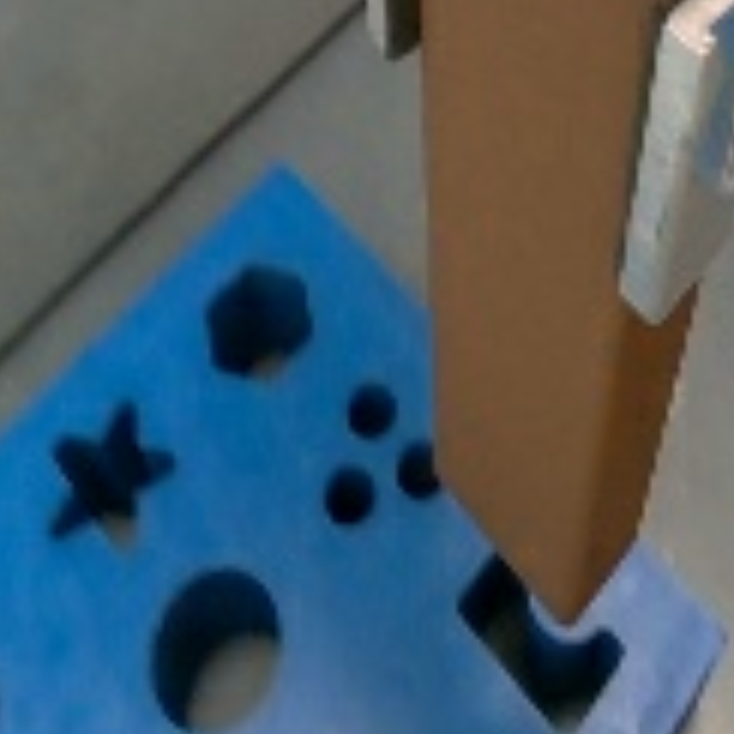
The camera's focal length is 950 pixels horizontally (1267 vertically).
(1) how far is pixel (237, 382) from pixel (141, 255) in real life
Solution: 0.117 m.
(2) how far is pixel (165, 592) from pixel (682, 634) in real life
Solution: 0.174 m.
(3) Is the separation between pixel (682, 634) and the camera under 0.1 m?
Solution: No.
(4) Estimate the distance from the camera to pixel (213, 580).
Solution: 0.338 m.
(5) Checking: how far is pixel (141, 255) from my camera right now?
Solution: 0.454 m.
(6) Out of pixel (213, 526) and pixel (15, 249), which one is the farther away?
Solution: Pixel (15, 249).
